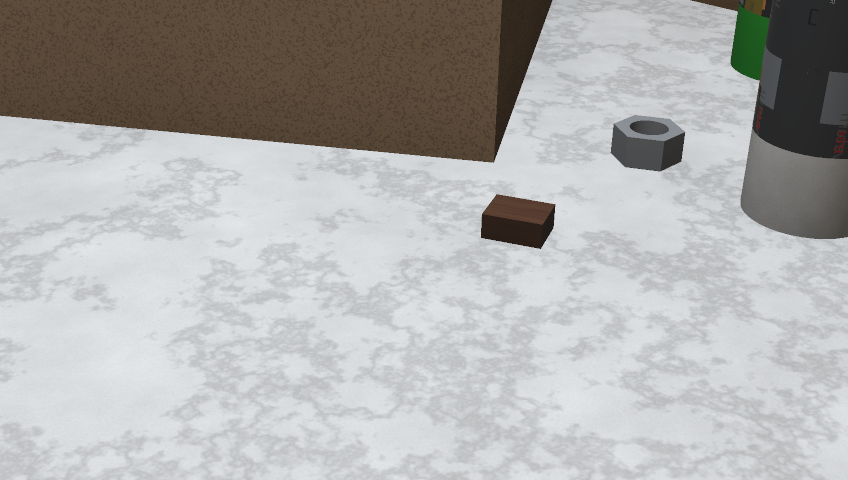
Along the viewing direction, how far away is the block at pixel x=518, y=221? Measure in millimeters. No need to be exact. 506 millimetres
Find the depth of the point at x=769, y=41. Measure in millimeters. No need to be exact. 509 millimetres
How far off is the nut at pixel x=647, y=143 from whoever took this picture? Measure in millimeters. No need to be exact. 580 millimetres
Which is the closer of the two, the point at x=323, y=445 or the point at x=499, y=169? The point at x=323, y=445
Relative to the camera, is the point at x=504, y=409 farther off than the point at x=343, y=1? No
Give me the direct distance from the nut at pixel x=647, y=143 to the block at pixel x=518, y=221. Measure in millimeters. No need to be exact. 111 millimetres
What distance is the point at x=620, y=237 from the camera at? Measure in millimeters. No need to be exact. 520 millimetres
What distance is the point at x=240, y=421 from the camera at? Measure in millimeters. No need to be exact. 393 millimetres
